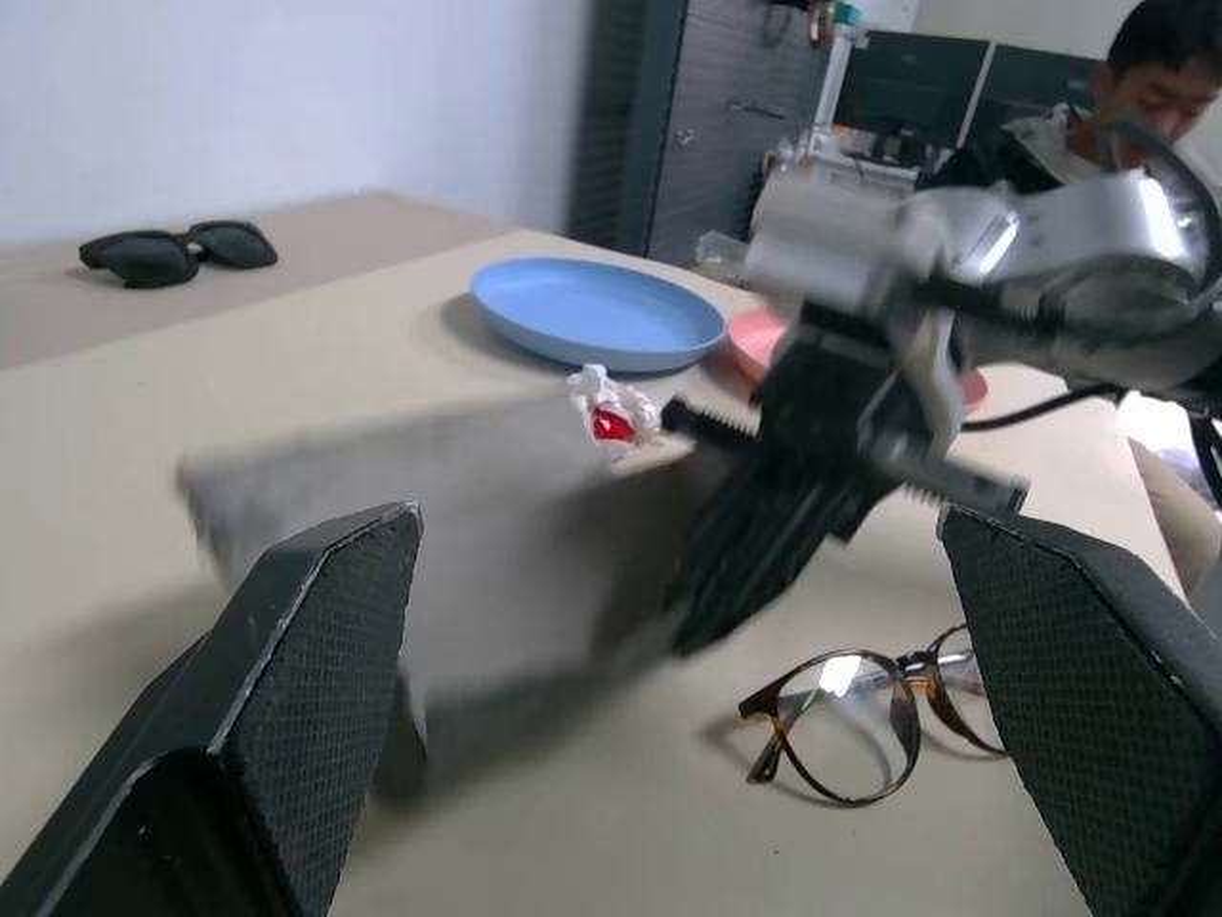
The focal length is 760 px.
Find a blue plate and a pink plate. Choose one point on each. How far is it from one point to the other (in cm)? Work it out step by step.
Blue plate: at (655, 323), depth ≈ 60.9 cm
Pink plate: at (753, 329), depth ≈ 61.4 cm
Difference in the image plane ≈ 8.0 cm
Depth difference = 61.4 - 60.9 = 0.5 cm
Total distance = √(difference in the image plane² + depth difference²) = √(8.0² + 0.5²) = 8.0 cm
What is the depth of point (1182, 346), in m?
0.270
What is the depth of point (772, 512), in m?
0.228
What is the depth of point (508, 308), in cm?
58.0
